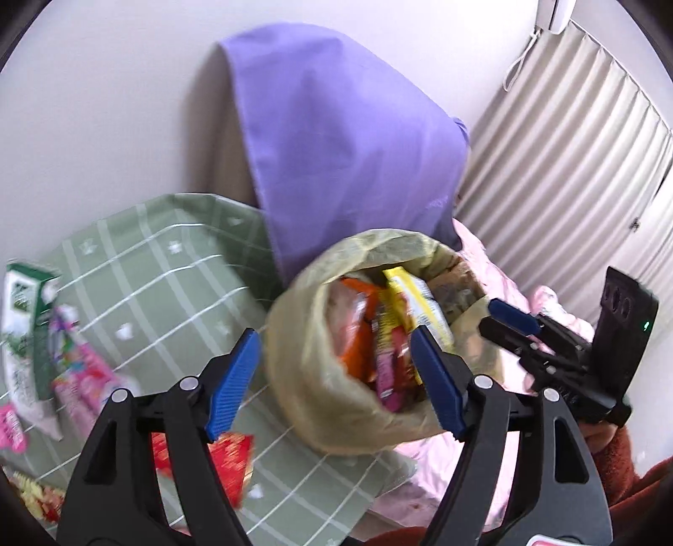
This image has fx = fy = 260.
Measured in 3D, the distance from pixel [483, 180] to pixel [430, 59] is 159.2 cm.
The z-distance from the camera to pixel [292, 159] is 25.4 cm.
Of pixel [483, 180] and pixel [430, 59], the more distant from the viewpoint is pixel [483, 180].
In camera coordinates, pixel [420, 400] has a depth of 23.7 cm.
Of pixel [351, 442] and pixel [499, 204], the one with the larger depth is pixel [499, 204].
By my estimate, pixel [474, 137] is 161.4 cm from the camera.
